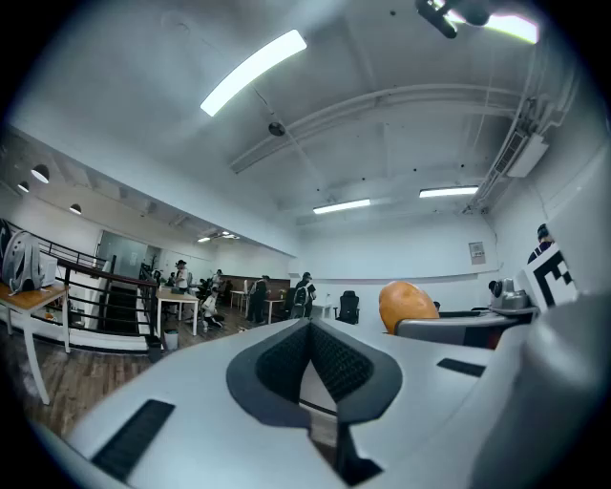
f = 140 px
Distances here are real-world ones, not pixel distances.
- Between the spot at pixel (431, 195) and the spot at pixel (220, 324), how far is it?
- about 5.65 meters
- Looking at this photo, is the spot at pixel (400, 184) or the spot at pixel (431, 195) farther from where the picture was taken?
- the spot at pixel (400, 184)
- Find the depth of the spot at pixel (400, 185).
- about 2.96 meters
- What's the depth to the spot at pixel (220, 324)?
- about 3.13 meters
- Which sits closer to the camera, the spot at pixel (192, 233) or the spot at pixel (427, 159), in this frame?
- the spot at pixel (427, 159)
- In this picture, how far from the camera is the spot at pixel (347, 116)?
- about 1.70 meters
